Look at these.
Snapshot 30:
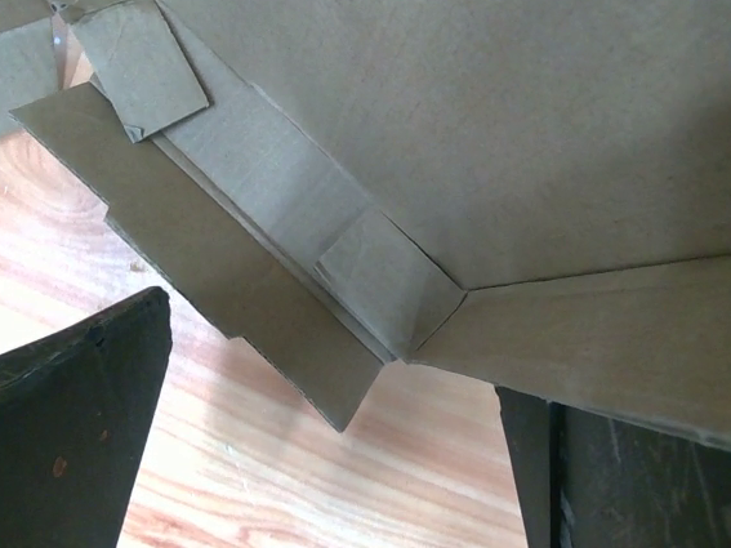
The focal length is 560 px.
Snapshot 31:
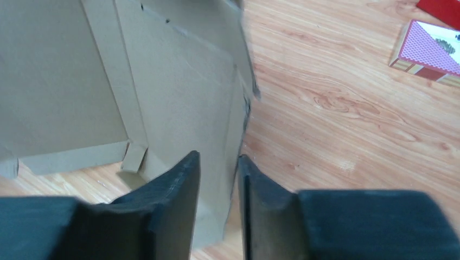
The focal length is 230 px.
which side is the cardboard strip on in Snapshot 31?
left
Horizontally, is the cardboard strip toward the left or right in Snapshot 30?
left
